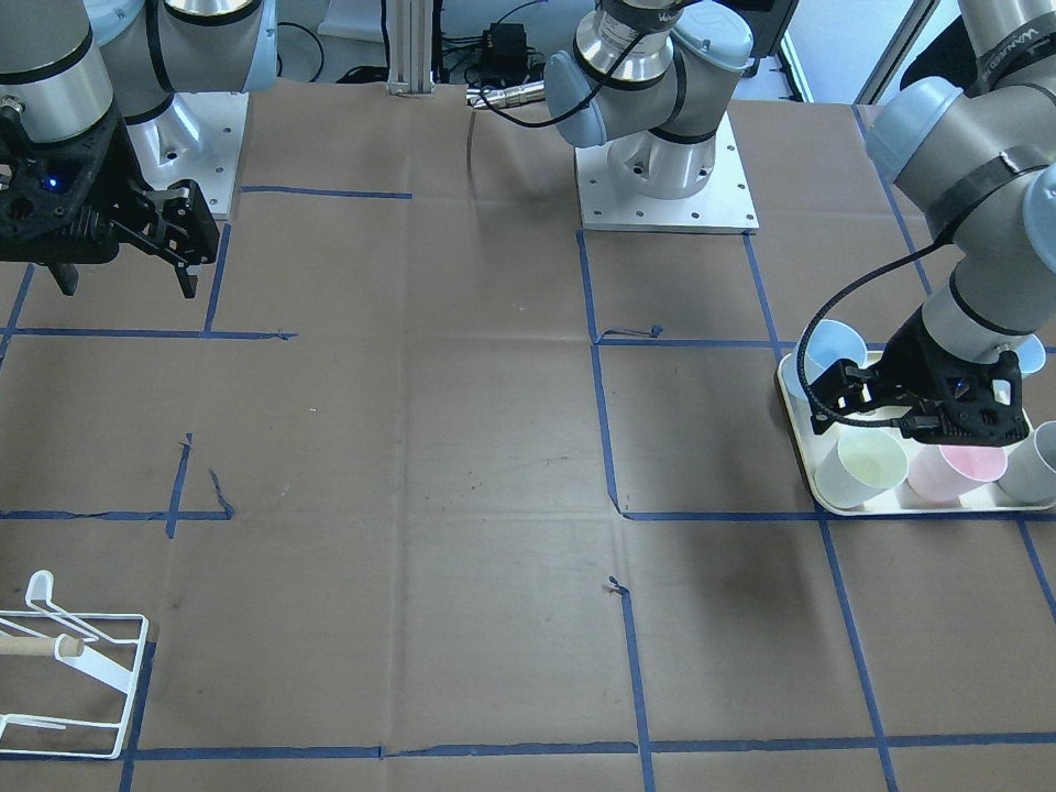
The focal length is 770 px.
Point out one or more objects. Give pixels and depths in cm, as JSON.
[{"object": "white wire cup rack", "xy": [35, 678], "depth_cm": 74.7}, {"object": "aluminium frame post", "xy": [410, 21], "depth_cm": 108.8}]
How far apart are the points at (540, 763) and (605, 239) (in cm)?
68.4
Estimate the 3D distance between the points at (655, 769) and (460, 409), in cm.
43.4
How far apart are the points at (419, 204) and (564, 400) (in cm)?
36.7
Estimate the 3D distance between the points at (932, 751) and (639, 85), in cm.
76.6
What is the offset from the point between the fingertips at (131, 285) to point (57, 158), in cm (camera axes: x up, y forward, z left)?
5.2, -15.3, -2.3
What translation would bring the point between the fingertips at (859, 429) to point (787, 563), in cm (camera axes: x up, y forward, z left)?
-15.1, 6.7, 4.6
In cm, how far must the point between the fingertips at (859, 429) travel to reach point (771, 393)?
17.9
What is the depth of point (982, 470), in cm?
85.8
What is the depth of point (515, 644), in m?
0.793
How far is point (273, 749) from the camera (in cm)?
73.1
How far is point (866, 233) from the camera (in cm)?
109.7
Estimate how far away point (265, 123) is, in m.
1.151
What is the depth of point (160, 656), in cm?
76.7
